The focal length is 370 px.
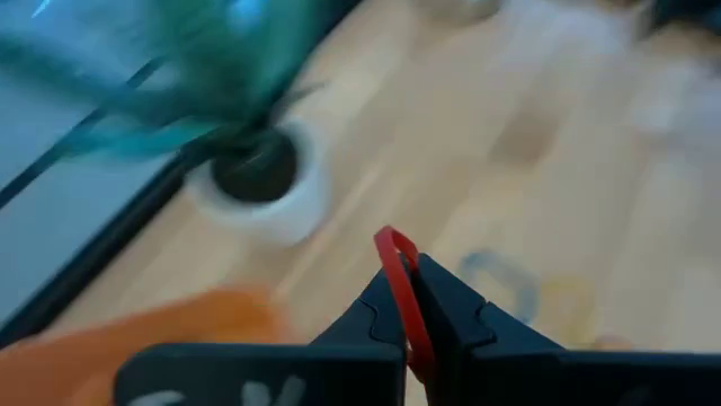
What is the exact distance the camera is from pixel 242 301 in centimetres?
24.9

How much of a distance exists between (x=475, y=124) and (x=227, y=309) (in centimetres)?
29.6

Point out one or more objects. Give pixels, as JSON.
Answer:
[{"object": "red rubber band", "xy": [397, 281]}]

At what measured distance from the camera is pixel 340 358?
0.034 metres

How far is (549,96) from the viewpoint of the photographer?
1.298 feet

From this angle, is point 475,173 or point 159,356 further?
point 475,173

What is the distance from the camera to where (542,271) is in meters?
0.313

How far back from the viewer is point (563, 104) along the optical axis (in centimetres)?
39.0

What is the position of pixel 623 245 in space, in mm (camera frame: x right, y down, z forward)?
(230, 34, 320)

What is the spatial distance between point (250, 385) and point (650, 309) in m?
0.364

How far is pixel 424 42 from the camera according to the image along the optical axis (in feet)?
1.446

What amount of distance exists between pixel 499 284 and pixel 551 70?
0.262m

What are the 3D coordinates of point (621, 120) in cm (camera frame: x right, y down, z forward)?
(27.0, -9.1, 37.8)

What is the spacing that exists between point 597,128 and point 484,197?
0.492 feet

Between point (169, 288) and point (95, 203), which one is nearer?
point (169, 288)

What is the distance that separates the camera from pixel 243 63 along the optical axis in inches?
8.79

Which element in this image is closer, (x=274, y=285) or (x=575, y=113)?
(x=274, y=285)

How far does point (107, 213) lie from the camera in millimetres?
342
